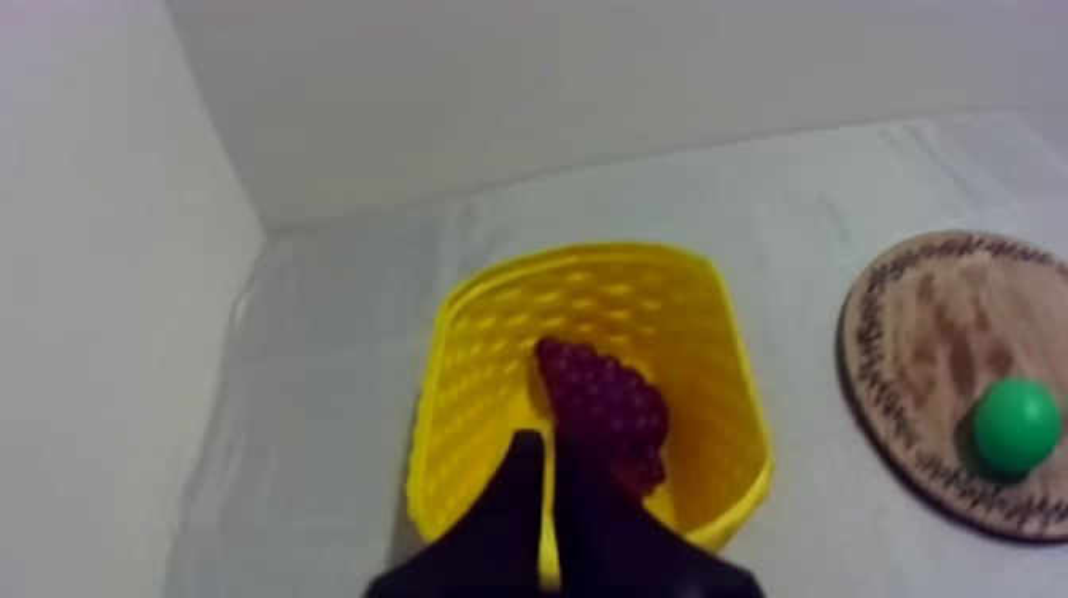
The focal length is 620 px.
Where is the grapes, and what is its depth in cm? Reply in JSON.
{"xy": [603, 403], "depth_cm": 40.9}
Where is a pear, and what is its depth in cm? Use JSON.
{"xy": [1014, 427], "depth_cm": 31.9}
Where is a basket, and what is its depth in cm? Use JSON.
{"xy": [477, 333], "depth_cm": 42.4}
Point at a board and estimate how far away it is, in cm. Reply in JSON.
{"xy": [932, 366], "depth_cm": 42.6}
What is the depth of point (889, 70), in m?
0.637
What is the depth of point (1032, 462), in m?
0.312
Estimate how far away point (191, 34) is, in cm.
58.0
